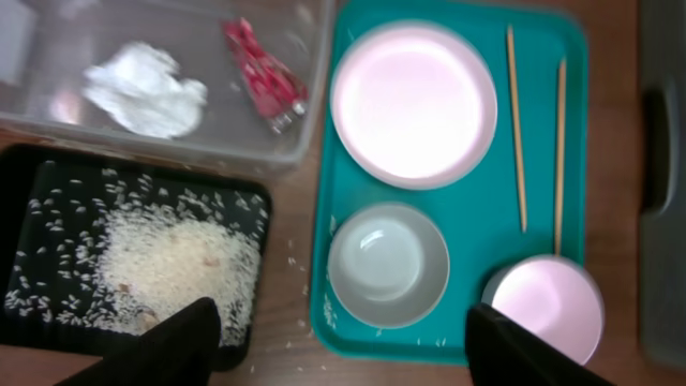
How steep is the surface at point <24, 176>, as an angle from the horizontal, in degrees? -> 81 degrees
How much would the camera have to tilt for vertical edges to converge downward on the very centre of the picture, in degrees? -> 7 degrees
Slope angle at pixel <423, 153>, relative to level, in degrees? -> 3 degrees
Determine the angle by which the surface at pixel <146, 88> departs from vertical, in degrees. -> 44 degrees
